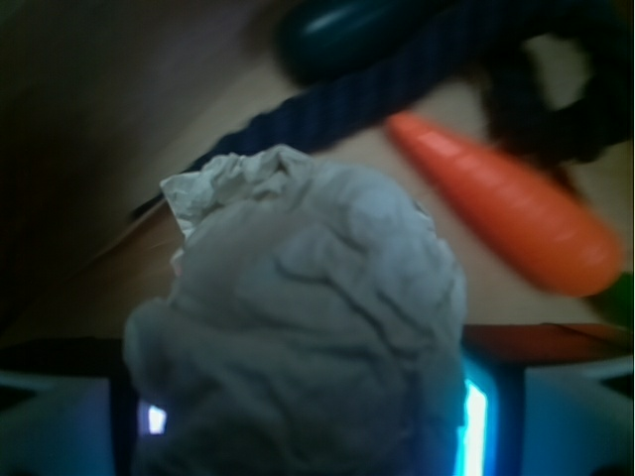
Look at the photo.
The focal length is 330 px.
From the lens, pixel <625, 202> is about 117 millimetres away.
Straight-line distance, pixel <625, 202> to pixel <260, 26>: 151 millimetres.
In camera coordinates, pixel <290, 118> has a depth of 95 millimetres.
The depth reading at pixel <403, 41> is 91 millimetres.
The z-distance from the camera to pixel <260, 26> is 93 millimetres.
